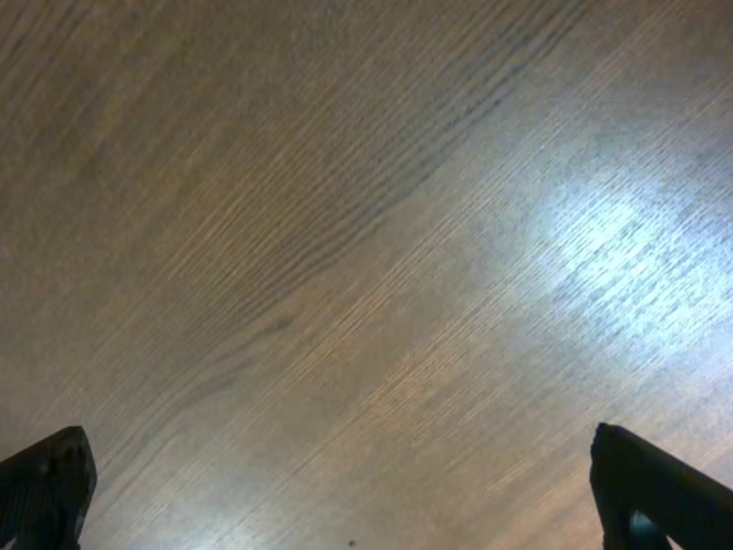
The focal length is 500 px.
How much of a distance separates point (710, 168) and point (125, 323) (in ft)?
1.084

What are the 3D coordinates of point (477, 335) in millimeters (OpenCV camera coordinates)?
(64, 35, 296)

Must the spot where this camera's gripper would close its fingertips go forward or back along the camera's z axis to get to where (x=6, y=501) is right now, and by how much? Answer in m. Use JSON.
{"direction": "back", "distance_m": 0.024}

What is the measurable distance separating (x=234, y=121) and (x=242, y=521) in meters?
0.255

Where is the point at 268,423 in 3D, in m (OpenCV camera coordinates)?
(-0.061, 0.091, 0.301)

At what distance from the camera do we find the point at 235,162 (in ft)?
0.807

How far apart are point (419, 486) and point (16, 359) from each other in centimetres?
25.9

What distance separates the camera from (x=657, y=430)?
13.23 inches

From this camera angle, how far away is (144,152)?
239mm

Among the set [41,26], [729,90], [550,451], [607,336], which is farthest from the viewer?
[550,451]

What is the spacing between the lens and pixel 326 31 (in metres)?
0.231

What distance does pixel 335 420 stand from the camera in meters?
0.305

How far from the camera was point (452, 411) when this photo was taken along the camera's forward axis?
1.027ft

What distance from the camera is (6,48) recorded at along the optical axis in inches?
8.48

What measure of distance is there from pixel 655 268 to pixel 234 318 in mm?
242

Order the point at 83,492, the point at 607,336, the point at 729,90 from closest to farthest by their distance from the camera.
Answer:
the point at 83,492 → the point at 729,90 → the point at 607,336

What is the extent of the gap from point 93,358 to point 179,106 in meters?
0.150

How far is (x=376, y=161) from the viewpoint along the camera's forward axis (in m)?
0.254

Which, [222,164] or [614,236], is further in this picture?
[614,236]

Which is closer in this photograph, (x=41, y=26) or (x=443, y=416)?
(x=41, y=26)

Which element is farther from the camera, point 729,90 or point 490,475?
point 490,475

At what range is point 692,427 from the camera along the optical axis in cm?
33.8

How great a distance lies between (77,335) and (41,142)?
0.105 meters

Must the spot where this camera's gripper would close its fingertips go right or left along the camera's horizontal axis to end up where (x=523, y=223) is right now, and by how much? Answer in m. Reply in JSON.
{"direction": "right", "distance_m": 0.092}

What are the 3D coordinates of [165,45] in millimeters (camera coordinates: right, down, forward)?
(-94, -107, 224)

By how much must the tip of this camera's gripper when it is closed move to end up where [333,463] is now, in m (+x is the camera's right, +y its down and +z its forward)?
(-0.014, 0.086, 0.222)

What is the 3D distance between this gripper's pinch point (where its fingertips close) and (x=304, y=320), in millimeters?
188
